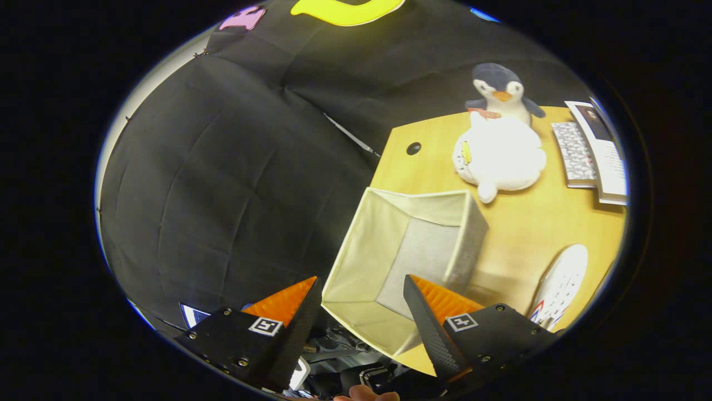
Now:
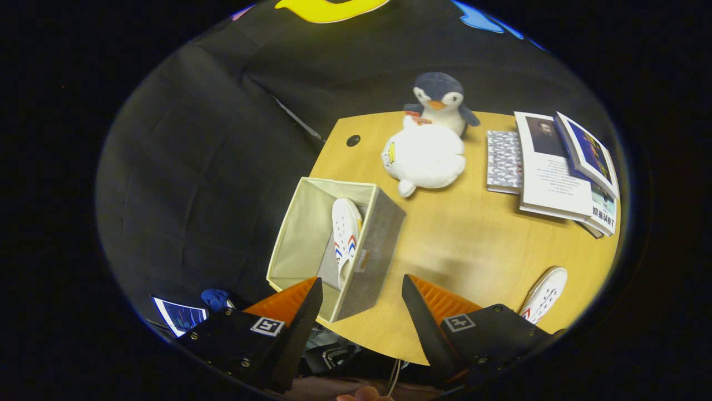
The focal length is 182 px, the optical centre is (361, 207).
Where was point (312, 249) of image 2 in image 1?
[375, 271]
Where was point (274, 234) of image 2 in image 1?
[332, 253]
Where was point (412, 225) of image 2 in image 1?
[495, 237]
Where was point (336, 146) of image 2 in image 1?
[394, 157]
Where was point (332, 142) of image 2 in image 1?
[390, 153]
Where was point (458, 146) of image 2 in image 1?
[536, 139]
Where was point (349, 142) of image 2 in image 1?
[409, 151]
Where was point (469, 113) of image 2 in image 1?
[532, 104]
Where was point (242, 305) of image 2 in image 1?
hidden
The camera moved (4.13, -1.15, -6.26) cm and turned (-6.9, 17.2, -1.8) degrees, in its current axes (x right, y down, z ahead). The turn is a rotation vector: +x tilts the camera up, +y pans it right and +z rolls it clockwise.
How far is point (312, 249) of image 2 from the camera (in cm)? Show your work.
Match in image 1: (375, 271)
Lens distortion: too large to triangulate
Depth by eye: about 44.1 cm
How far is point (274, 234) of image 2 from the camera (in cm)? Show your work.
Match in image 1: (332, 253)
Lens distortion: too large to triangulate
Depth by eye: about 97.3 cm
